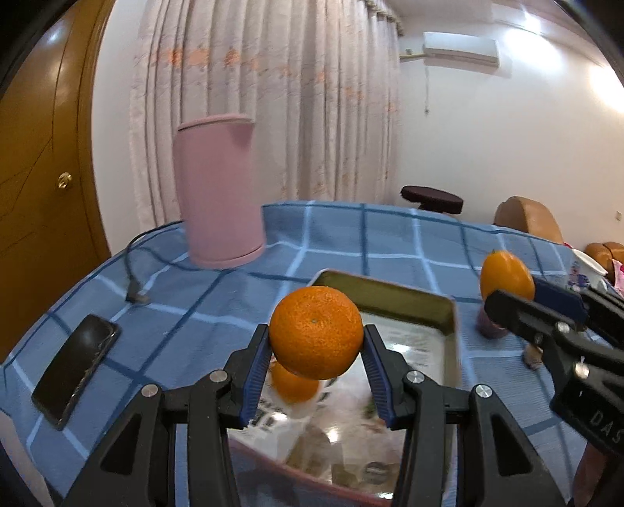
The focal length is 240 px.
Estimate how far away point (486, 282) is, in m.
0.109
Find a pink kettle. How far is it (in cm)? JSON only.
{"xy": [213, 171], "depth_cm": 28.9}
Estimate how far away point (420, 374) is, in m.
0.076
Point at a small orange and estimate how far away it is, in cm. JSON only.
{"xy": [315, 326], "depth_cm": 10.0}
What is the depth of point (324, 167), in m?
1.411
